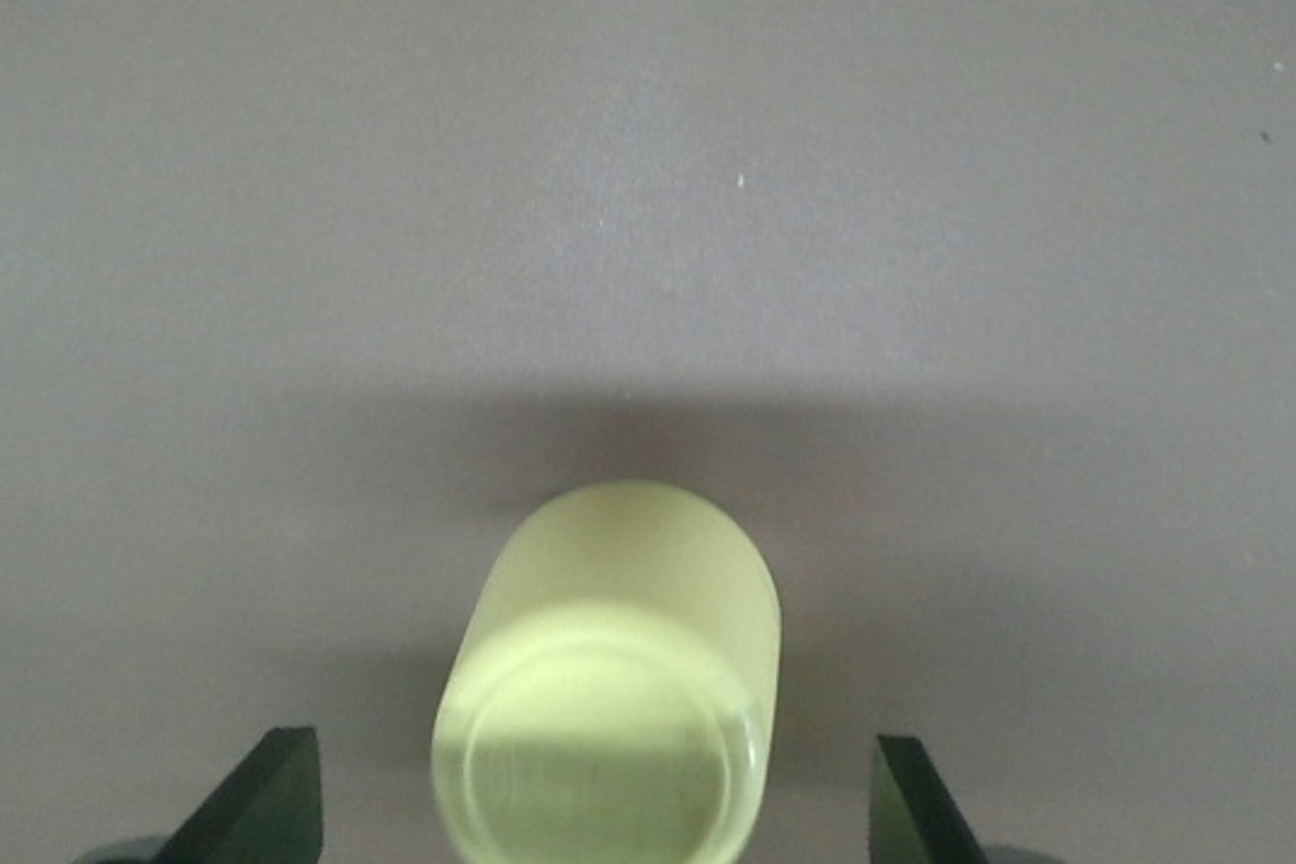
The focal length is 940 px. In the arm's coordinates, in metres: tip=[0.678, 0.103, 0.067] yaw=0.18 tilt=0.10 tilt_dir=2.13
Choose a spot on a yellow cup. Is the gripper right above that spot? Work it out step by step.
Yellow cup: at (607, 734)
Where the gripper would land: (604, 758)
Offset right in the picture ≈ 0.001 m
Offset up in the picture ≈ 0.008 m
Picture right, in the arm's axes = (cos(yaw), sin(yaw)) = (cos(0.18), sin(0.18)) = (0.984, 0.179)
Picture up, in the arm's axes = (-sin(yaw), cos(yaw)) = (-0.179, 0.984)
Move = offset right · picture right + offset up · picture up = 0.001 · (0.984, 0.179) + 0.008 · (-0.179, 0.984) = (0.000, 0.008) m
Goal = tip + move = (0.678, 0.103) + (0.000, 0.008) = (0.678, 0.111) m
Distance to move = √(0.000² + 0.008²) = 0.008 m
Lined up (within 0.02 m)? 0.008 < 0.02, so yes
